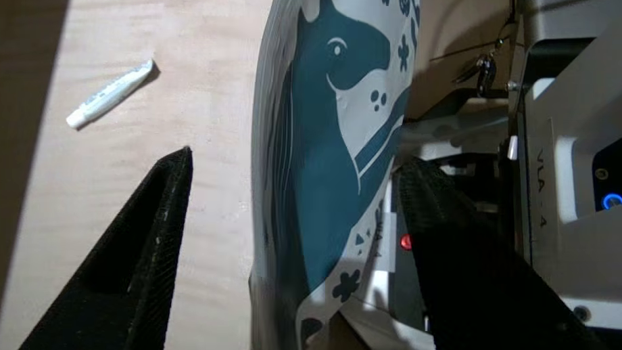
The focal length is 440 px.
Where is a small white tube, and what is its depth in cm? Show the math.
Position in the image: (109, 95)
Edge pixels: (69, 125), (155, 64)
Apparent span = √((155 − 69)² + (125 − 64)²) = 105 px
Physical span ≈ 7.3 cm
Depth = focal length × physical span / apparent span = 440 × 7.3 / 105 = 30.6 cm
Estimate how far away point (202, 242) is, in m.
0.277
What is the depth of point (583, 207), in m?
0.308
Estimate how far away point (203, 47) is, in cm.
31.0
